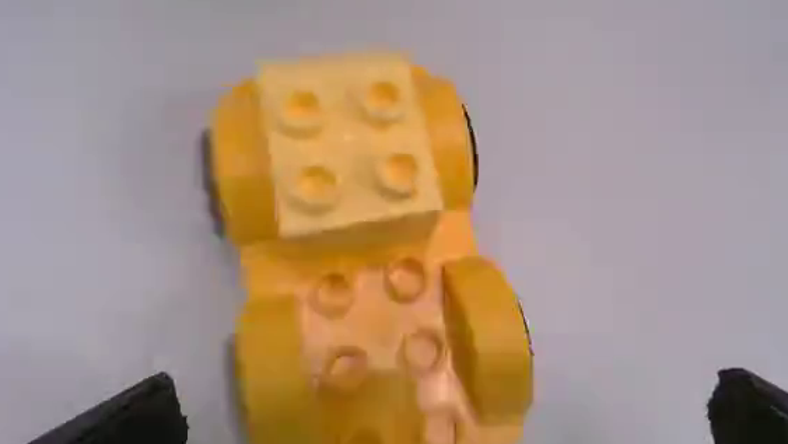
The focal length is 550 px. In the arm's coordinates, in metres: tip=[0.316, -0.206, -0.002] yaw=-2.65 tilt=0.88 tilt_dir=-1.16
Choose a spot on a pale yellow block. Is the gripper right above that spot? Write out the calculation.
Pale yellow block: pixel (353, 151)
Where the gripper would land: (442, 407)
Gap right in the image ≈ -0.018 m
Gap up in the image ≈ 0.046 m
Image right, in the arm's axes = (cos(yaw), sin(yaw)) = (cos(-2.65), sin(-2.65)) = (-0.882, -0.472)
Image up, in the arm's axes = (-sin(yaw), cos(yaw)) = (0.472, -0.882)
Move = gap right × image right + gap up × image up = -0.018 × (-0.882, -0.472) + 0.046 × (0.472, -0.882) = (0.038, -0.032) m
Target = tip + move = (0.316, -0.206) + (0.038, -0.032) = (0.354, -0.238) m
Length of the move = √(0.038² + (-0.032)²) = 0.050 m
Lined up (within 0.02 m)? 0.050 ≥ 0.02, so no
